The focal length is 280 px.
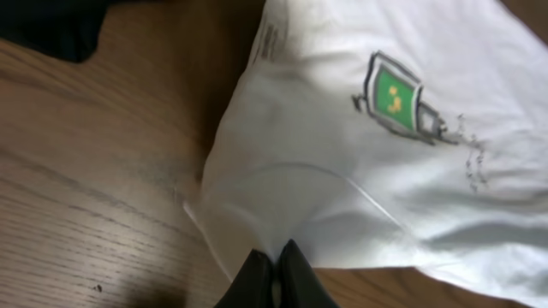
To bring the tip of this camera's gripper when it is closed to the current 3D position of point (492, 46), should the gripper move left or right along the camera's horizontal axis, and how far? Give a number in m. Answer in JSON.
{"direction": "right", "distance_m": 0.288}

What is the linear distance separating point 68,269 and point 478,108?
0.474 m

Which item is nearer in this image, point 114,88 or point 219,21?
point 114,88

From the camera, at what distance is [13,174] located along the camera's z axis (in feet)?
0.701

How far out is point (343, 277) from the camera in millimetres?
317

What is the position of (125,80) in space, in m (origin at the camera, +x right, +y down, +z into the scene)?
(-0.129, -0.063, 0.236)

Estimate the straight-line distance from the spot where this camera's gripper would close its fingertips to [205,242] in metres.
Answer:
0.189

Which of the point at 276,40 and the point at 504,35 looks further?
the point at 504,35

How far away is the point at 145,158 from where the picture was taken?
24.4 centimetres

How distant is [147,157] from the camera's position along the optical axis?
0.245 meters

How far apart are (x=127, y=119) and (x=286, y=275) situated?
0.727 ft

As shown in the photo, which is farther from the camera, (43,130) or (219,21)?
(219,21)

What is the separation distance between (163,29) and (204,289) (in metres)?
0.244

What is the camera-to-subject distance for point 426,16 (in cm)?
32.6

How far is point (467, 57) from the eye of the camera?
34.9 cm

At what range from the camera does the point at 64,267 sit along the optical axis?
228mm

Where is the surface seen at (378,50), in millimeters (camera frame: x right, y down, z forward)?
(111, -114, 302)

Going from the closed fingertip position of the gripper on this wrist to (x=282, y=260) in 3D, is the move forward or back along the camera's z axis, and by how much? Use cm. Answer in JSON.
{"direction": "back", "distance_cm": 1.8}

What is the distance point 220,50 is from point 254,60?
3.4 centimetres

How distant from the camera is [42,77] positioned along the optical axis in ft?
0.712

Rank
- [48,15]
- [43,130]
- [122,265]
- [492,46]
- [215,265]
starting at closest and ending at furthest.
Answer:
1. [48,15]
2. [43,130]
3. [122,265]
4. [215,265]
5. [492,46]

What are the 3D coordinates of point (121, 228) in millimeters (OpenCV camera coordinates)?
(-135, 65, 240)

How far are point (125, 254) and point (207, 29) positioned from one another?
8.48 inches

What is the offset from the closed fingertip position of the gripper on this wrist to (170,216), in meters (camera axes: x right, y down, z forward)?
(-0.095, 0.023, 0.158)

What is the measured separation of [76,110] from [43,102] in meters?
0.023

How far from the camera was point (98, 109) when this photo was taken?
0.756 ft

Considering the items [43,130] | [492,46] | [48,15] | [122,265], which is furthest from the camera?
[492,46]
